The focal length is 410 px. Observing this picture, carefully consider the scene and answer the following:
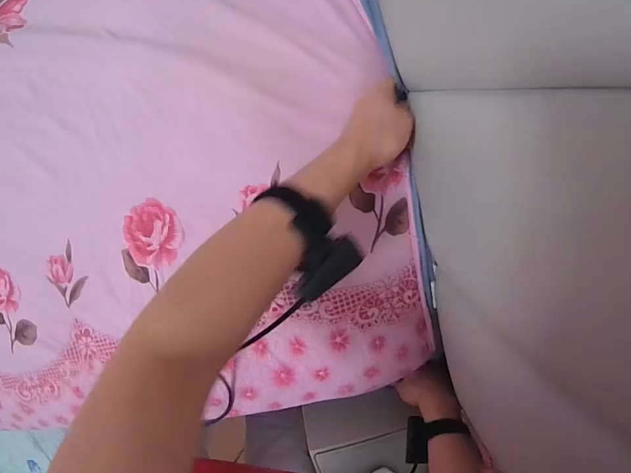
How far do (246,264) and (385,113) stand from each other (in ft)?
0.674

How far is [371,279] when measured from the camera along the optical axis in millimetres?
482

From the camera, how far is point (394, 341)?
511mm

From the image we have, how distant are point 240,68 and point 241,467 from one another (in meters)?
0.557

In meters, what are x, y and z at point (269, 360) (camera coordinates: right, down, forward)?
(-0.059, 0.156, 0.493)

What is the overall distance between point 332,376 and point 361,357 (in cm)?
4.6

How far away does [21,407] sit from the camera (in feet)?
1.619

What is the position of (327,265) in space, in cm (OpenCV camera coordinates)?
(1.0, 2.5, 34.4)

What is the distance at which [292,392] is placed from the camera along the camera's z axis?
522mm

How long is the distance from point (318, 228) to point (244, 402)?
325mm

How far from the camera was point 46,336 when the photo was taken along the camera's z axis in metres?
0.475

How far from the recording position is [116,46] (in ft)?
1.256

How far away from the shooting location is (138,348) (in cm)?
23.2

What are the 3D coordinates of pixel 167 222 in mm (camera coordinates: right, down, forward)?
(-169, -15, 441)

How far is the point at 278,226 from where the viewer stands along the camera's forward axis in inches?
11.70

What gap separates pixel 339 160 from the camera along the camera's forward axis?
0.331m
